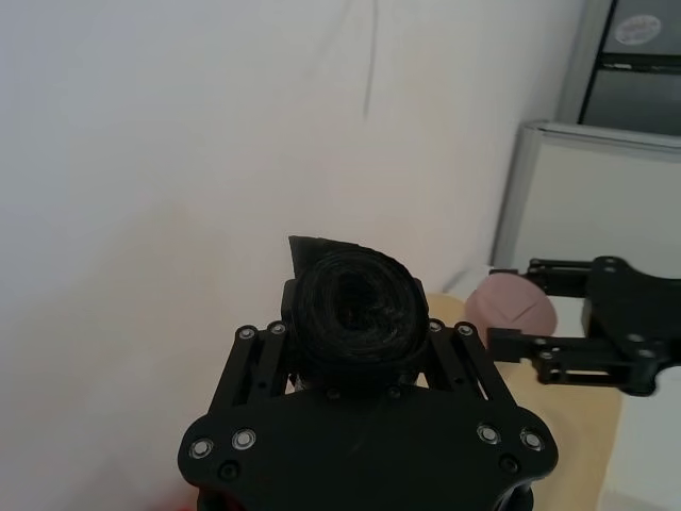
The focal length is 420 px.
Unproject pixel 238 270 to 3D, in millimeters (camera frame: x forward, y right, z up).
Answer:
(305, -73, -10)

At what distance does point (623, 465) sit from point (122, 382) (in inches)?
20.00

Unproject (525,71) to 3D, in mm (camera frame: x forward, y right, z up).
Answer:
(676, 302, 301)

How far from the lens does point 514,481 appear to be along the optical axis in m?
0.101

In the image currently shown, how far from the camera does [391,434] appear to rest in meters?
0.115

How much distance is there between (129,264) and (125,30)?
0.390 feet

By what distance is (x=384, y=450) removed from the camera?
0.110 metres

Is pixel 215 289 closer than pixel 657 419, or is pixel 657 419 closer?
pixel 215 289

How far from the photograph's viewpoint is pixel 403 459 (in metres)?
0.107

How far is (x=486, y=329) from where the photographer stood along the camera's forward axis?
8.60 inches

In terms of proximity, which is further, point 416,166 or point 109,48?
point 416,166

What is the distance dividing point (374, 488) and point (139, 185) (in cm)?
19.4

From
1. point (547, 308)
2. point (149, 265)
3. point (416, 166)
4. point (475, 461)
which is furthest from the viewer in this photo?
point (416, 166)

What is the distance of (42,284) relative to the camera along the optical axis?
20.1cm

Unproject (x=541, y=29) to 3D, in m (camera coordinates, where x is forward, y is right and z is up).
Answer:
(0.669, 0.325, 0.368)

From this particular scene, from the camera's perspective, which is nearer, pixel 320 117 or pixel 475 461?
pixel 475 461

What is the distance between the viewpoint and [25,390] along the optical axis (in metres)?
0.212

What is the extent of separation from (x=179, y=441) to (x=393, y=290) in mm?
254

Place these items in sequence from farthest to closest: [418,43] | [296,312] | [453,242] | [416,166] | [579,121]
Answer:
[579,121] > [453,242] > [416,166] > [418,43] > [296,312]

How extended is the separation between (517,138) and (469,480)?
2.511ft

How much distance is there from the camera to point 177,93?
22.4 centimetres

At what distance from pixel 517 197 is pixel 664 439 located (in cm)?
45.4

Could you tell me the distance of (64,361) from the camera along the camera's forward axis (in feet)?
0.733
